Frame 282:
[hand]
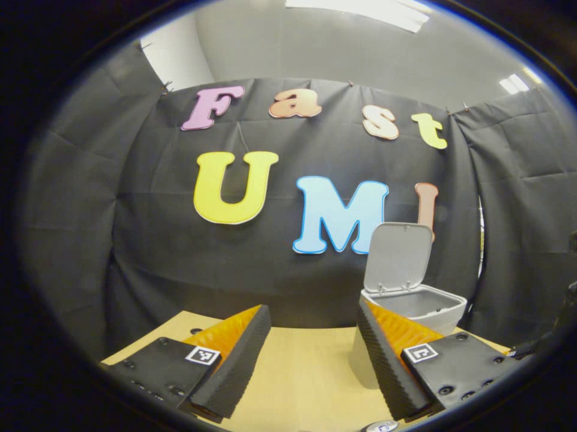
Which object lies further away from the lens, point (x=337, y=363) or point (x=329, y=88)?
point (x=329, y=88)
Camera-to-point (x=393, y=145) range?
33 inches
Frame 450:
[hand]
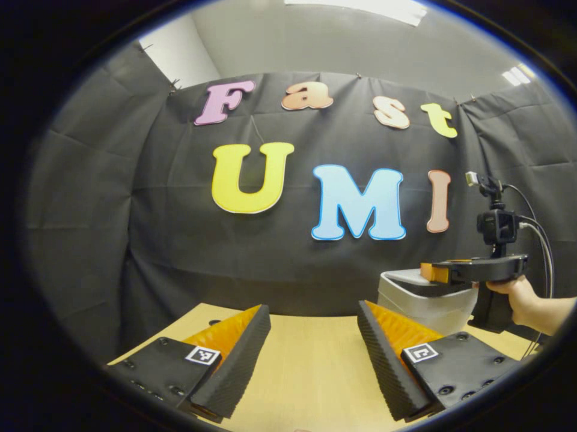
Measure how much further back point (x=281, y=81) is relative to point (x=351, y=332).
12 inches
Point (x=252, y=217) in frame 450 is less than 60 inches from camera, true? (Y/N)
Y
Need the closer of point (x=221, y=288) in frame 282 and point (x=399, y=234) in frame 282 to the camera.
point (x=399, y=234) in frame 282
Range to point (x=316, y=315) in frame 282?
27 inches
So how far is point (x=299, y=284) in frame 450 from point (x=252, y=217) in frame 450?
14 inches
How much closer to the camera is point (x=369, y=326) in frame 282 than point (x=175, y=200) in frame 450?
27 inches
